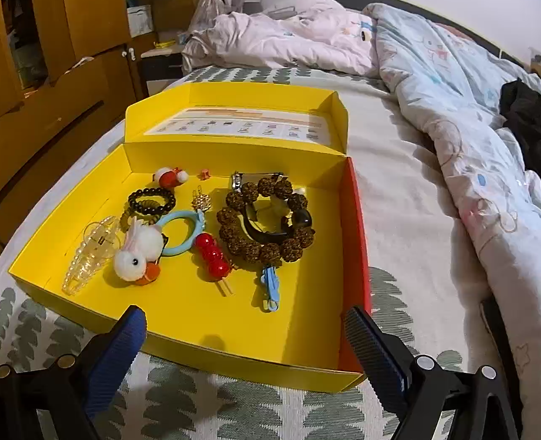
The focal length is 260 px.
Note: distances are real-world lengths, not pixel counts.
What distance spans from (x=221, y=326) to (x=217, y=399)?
2.33 inches

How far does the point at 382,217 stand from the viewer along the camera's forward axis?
0.31m

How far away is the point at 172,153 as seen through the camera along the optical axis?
1.111 feet

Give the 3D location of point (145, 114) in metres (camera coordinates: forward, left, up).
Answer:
(0.369, 0.201, 0.178)

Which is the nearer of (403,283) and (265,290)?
(265,290)

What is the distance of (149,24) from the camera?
1294mm

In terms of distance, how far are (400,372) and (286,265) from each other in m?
0.18

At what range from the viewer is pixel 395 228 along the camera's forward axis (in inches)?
11.53

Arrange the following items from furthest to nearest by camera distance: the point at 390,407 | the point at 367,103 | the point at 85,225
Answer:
1. the point at 367,103
2. the point at 85,225
3. the point at 390,407

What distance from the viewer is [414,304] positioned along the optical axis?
0.22 metres

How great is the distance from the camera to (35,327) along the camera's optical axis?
6.84 inches

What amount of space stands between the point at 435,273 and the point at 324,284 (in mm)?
146

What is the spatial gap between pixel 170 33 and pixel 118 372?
1.98 m

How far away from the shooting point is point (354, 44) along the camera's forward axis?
0.76 meters

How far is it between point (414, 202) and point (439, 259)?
9.3 centimetres

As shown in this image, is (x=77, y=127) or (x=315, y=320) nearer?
(x=315, y=320)

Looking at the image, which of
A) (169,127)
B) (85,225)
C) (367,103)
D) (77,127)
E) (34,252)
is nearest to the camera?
(34,252)

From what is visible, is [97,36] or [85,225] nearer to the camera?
[85,225]

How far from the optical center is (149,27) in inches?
51.13

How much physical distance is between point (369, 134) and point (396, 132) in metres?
0.09

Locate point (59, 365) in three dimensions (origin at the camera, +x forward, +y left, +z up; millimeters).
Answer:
(52, 66, -46)

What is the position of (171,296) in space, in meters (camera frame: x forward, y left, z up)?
(0.209, 0.086, -0.067)

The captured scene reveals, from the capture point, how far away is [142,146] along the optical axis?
0.34m
